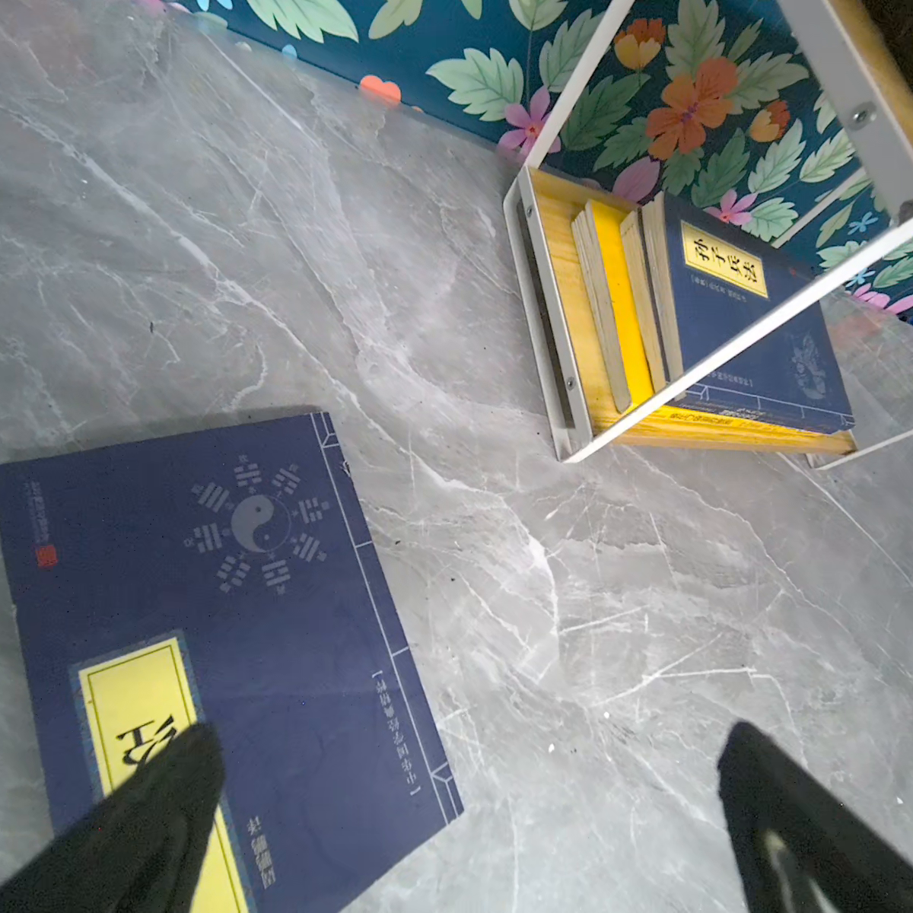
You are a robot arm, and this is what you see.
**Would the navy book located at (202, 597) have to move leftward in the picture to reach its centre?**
no

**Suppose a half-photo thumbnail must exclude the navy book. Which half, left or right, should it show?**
right

